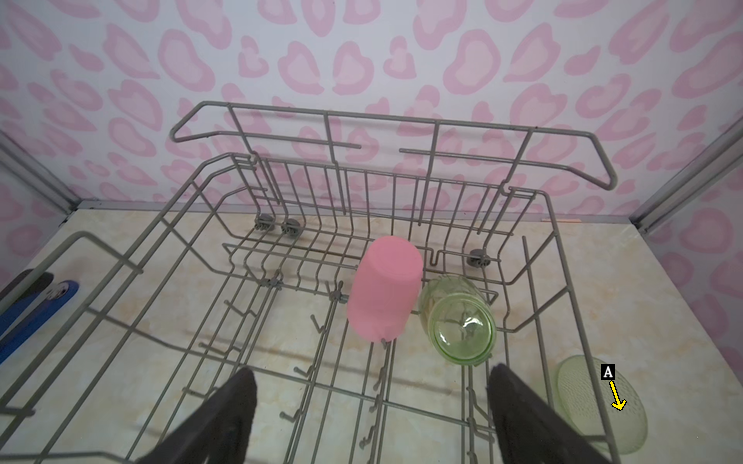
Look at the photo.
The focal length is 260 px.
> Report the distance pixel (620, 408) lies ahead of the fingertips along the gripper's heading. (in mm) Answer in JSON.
{"estimate_mm": 93}
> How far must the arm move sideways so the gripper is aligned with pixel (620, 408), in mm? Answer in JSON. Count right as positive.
{"right_mm": 254}
